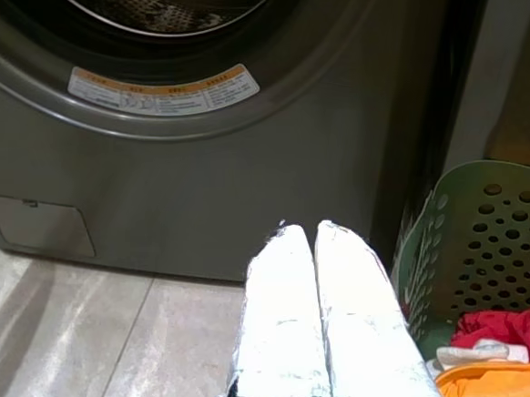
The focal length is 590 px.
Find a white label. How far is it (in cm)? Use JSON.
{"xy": [190, 98], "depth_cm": 74.9}
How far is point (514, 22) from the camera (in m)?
0.571
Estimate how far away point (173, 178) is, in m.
0.819
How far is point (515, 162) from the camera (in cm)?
68.0
